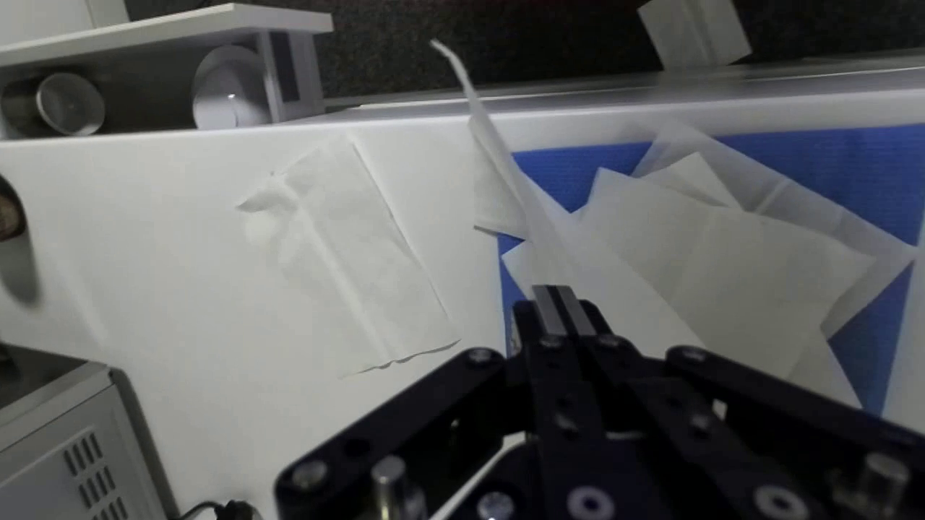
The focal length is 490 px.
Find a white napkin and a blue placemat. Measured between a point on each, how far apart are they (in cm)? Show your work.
White napkin: pixel (319, 222), depth ≈ 43.4 cm
Blue placemat: pixel (858, 165), depth ≈ 27.5 cm
Gap in the image plane ≈ 34.4 cm
Depth gap = 43.4 - 27.5 = 15.9 cm
Total distance = sqrt(gap in the image plane^2 + depth gap^2) = sqrt(34.4^2 + 15.9^2) = 37.9 cm
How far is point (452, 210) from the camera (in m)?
0.38
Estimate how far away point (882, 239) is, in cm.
28.1
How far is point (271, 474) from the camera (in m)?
0.60
